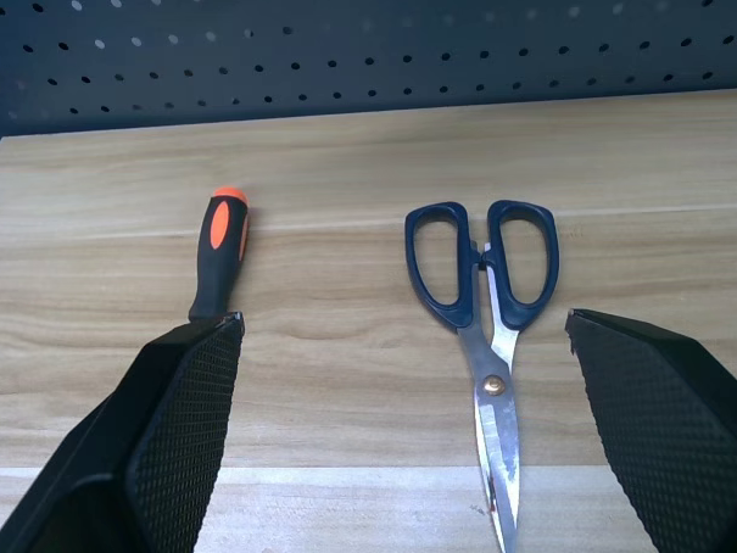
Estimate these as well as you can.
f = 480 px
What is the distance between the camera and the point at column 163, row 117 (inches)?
14.7
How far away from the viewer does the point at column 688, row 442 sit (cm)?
6.6
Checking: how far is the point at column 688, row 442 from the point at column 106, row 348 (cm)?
28.4
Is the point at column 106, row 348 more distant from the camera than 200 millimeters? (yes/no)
yes
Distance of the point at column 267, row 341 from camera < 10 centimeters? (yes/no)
no
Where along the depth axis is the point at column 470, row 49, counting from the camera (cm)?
32.4
